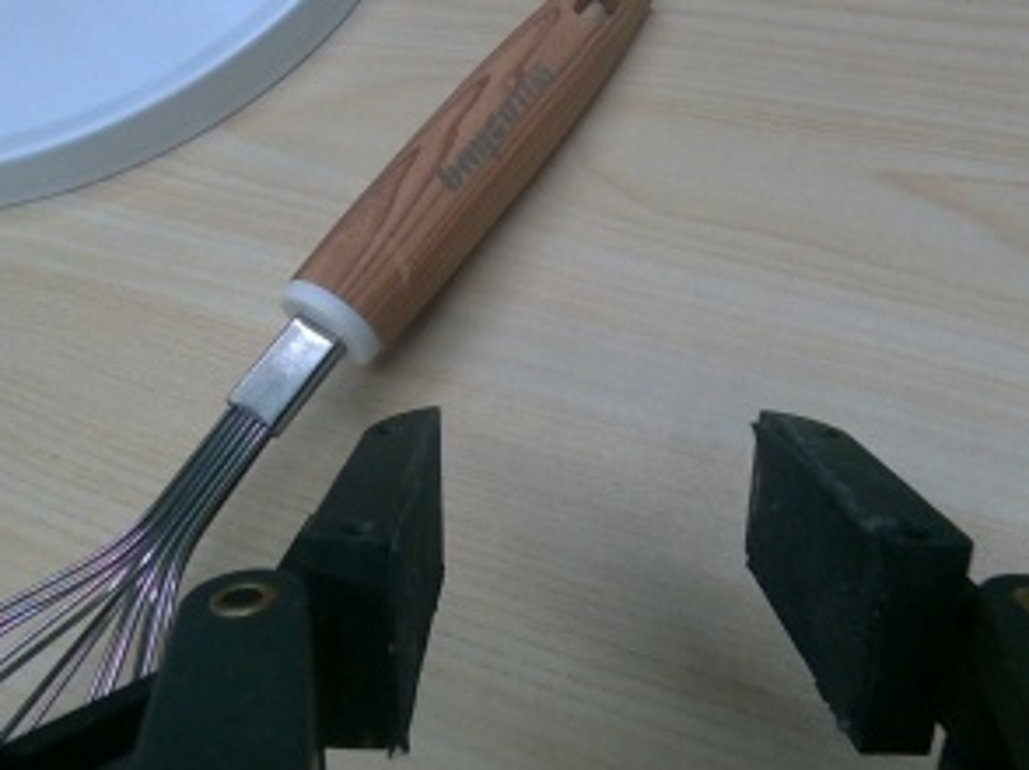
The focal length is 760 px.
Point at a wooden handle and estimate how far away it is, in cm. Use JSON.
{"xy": [425, 211], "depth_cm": 14.1}
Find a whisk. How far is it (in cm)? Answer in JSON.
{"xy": [103, 607], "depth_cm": 12.3}
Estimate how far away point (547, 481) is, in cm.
13.8
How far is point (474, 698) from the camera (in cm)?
12.2
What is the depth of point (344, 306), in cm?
13.3
